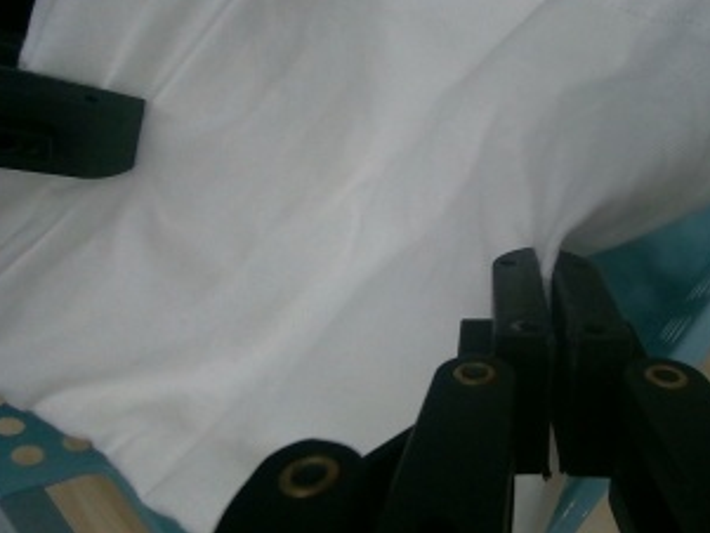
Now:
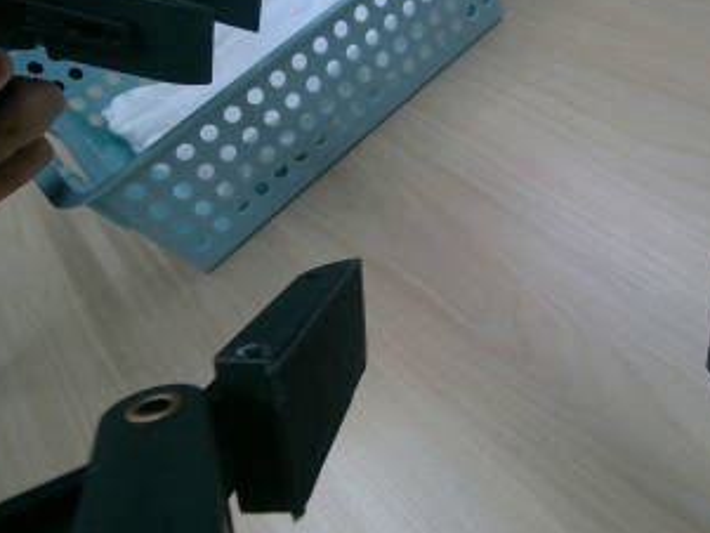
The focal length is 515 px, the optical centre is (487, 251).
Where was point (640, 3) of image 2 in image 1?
out of view
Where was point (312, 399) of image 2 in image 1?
on the gripper
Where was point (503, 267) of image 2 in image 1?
out of view
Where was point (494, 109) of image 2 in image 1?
out of view
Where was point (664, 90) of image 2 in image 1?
out of view
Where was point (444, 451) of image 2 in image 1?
out of view
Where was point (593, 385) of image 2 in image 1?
out of view
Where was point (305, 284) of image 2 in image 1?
on the gripper
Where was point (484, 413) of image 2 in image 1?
out of view
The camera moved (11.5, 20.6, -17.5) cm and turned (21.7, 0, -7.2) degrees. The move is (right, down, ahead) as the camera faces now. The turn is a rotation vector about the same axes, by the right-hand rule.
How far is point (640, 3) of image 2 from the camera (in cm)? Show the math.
Match in image 1: out of view, so can't triangulate
Depth ≈ 34.5 cm
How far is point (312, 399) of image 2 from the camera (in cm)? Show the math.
Match in image 1: it moves with the camera, so can't triangulate
Depth ≈ 7.5 cm
